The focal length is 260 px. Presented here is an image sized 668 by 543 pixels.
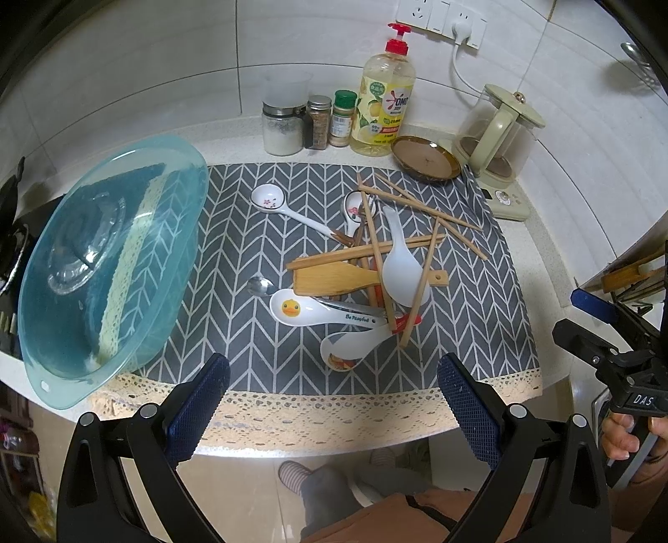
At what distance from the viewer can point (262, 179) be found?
0.38 m

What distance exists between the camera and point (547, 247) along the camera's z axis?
372 millimetres

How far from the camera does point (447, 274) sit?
0.33m

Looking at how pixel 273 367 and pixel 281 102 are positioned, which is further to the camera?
pixel 281 102

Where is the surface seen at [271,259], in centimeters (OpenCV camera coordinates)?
(-7.5, -2.6, 31.1)

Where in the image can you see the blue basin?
(105, 267)

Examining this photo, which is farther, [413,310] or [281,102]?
[281,102]

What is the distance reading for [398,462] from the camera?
78.4 centimetres

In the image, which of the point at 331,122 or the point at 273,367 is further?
the point at 331,122

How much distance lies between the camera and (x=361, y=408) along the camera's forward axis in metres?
0.24

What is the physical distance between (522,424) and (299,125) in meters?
0.47

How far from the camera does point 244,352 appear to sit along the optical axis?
25.2cm

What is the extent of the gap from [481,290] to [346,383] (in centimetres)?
23.2

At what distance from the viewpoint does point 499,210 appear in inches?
15.37

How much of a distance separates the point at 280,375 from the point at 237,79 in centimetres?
51.2

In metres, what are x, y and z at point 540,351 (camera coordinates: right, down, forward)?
(0.328, 0.111, 0.295)

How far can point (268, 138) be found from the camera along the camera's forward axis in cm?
40.5

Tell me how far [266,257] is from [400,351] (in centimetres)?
19.6

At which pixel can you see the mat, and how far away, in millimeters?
[480, 293], 322 millimeters
